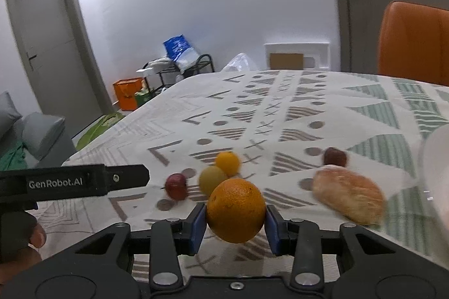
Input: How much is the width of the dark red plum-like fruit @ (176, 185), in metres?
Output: 0.022 metres
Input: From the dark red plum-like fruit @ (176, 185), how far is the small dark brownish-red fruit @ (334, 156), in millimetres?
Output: 149 millimetres
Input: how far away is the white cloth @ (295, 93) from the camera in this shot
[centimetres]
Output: 37.6 centimetres
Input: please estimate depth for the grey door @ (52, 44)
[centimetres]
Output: 176.5 centimetres
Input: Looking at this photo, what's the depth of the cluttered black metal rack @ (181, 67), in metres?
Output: 1.770 metres
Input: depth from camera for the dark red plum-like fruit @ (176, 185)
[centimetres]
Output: 21.9 centimetres
